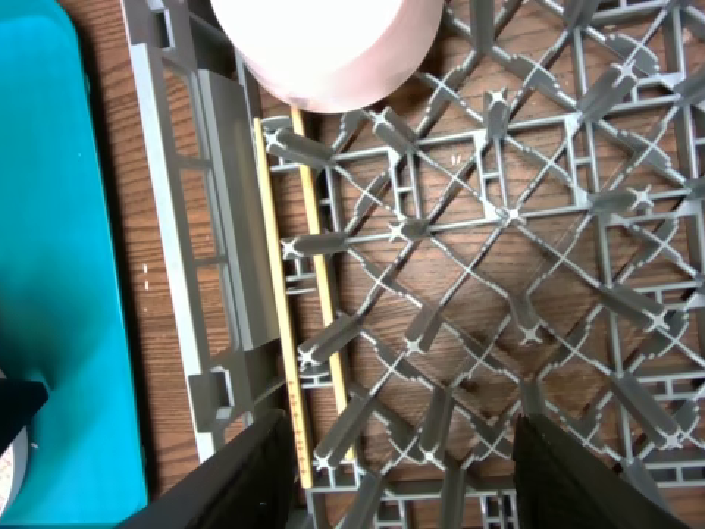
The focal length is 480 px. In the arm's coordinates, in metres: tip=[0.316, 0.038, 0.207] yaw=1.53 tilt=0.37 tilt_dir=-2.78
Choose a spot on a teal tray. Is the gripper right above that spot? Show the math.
Teal tray: at (27, 259)
Where the gripper would land: (454, 289)
Offset right in the picture ≈ -0.325 m
Offset up in the picture ≈ 0.011 m
Picture right, in the arm's axes = (cos(yaw), sin(yaw)) = (cos(1.53), sin(1.53)) = (0.041, 0.999)
Picture up, in the arm's axes = (-sin(yaw), cos(yaw)) = (-0.999, 0.041)
Move = offset right · picture right + offset up · picture up = -0.325 · (0.041, 0.999) + 0.011 · (-0.999, 0.041) = (-0.024, -0.324) m
Goal = tip + move = (0.316, 0.038) + (-0.024, -0.324) = (0.292, -0.286) m
Length of the move = √((-0.024)² + (-0.324)²) = 0.325 m
Lined up (within 0.02 m)? 0.325 ≥ 0.02, so no
